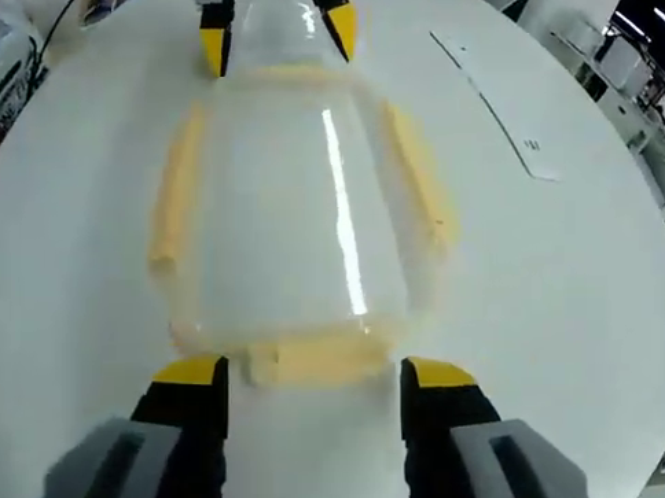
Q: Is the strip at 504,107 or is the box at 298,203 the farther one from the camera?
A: the strip
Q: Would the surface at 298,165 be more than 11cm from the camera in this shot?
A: yes
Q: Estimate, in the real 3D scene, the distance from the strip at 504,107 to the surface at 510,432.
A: ~34.6cm
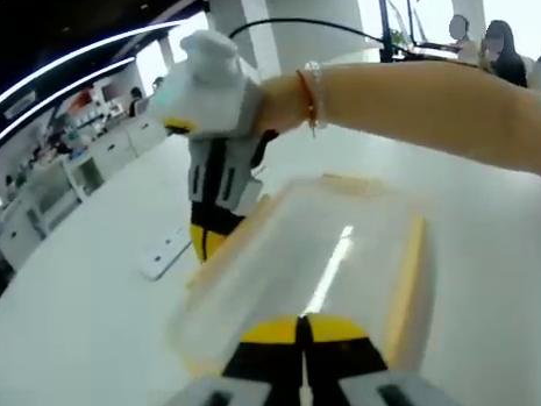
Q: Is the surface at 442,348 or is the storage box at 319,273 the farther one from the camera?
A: the storage box at 319,273
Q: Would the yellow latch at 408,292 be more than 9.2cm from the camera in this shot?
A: yes
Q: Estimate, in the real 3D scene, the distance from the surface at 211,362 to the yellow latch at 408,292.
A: ~20.0cm
